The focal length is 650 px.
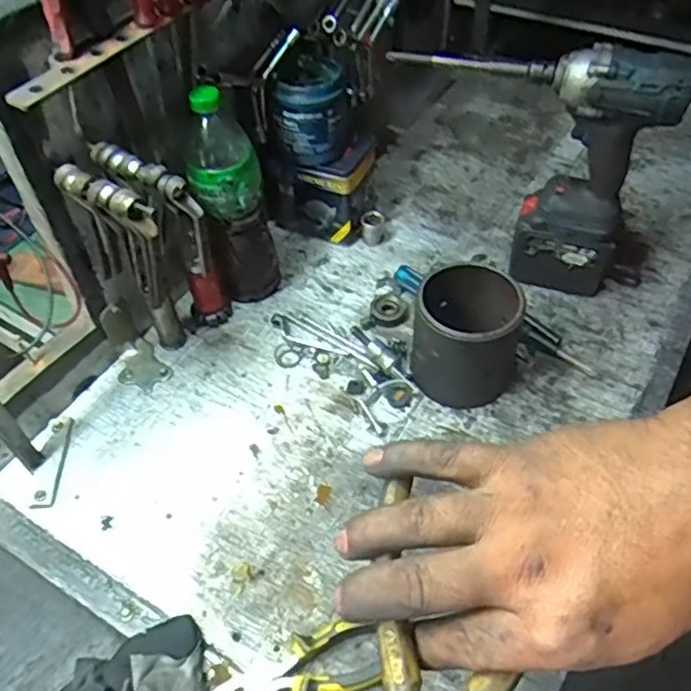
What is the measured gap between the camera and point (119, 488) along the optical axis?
68.3 centimetres

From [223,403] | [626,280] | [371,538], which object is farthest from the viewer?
[626,280]

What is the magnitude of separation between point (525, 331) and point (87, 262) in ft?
1.651

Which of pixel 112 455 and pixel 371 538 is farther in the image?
pixel 112 455

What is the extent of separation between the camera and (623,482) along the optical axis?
255 mm

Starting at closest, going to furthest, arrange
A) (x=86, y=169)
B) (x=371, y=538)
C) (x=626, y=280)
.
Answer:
(x=371, y=538)
(x=86, y=169)
(x=626, y=280)

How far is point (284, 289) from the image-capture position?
33.97 inches

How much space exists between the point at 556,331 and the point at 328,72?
1.393 feet

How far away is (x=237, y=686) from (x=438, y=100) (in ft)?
3.090

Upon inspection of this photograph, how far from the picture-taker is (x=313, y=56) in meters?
0.803

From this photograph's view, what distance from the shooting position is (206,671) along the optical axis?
0.566 meters

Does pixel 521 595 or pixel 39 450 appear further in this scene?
pixel 39 450

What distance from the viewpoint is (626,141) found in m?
0.698

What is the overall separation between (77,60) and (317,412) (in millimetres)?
414

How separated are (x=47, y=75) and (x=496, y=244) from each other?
1.957 ft

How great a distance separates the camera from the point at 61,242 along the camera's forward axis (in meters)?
0.635

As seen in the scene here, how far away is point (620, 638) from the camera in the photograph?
237mm

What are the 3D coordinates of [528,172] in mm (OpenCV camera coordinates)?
(285, -270, 1018)

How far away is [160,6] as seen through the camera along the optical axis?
1.921 feet

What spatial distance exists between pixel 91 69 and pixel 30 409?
0.361 metres

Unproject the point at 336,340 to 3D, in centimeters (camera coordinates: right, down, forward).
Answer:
(-1.0, -0.6, 79.5)

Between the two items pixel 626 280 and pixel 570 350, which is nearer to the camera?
pixel 570 350

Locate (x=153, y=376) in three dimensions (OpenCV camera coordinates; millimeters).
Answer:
(-227, 36, 771)
